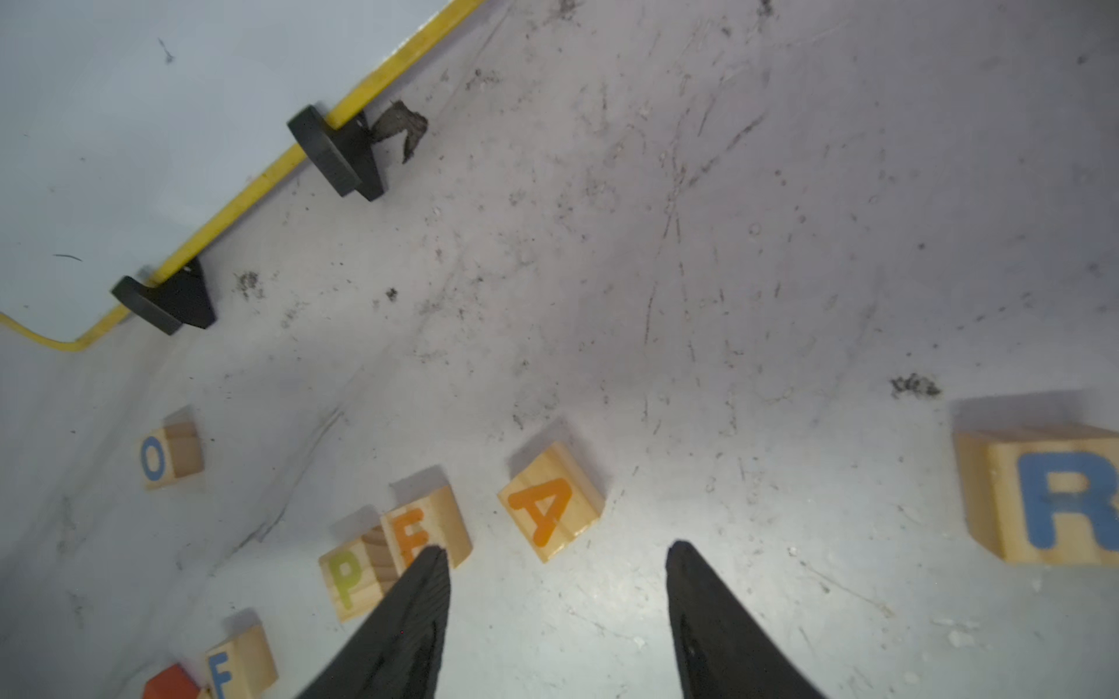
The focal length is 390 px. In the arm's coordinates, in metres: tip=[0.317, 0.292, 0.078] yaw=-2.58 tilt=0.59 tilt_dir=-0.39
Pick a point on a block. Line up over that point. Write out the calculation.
Block: at (553, 503)
Going straight down, the gripper lands at: (613, 481)
Error right in the image ≈ -0.020 m
Error up in the image ≈ -0.005 m
Image right, in the arm's axes = (cos(yaw), sin(yaw)) = (cos(-2.58), sin(-2.58)) = (-0.846, -0.533)
Image up, in the arm's axes = (-sin(yaw), cos(yaw)) = (0.533, -0.846)
Move = error right * image right + error up * image up = -0.020 * (-0.846, -0.533) + (-0.005) * (0.533, -0.846) = (0.014, 0.015) m
New position = tip + move = (0.317, 0.292) + (0.014, 0.015) = (0.331, 0.307) m
Distance to move = sqrt(0.014^2 + 0.015^2) = 0.021 m
Lined up before moving (within 0.02 m)? 0.021 >= 0.02, so no
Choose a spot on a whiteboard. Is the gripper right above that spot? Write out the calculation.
Whiteboard: at (153, 93)
Going straight down, the gripper lands at: (613, 481)
Error right in the image ≈ -0.174 m
Error up in the image ≈ 0.144 m
Image right, in the arm's axes = (cos(yaw), sin(yaw)) = (cos(-2.58), sin(-2.58)) = (-0.846, -0.533)
Image up, in the arm's axes = (-sin(yaw), cos(yaw)) = (0.533, -0.846)
Move = error right * image right + error up * image up = -0.174 * (-0.846, -0.533) + 0.144 * (0.533, -0.846) = (0.224, -0.029) m
New position = tip + move = (0.317, 0.292) + (0.224, -0.029) = (0.541, 0.263) m
Distance to move = sqrt(0.224^2 + (-0.029)^2) = 0.226 m
Lined up (within 0.02 m)? 0.226 >= 0.02, so no
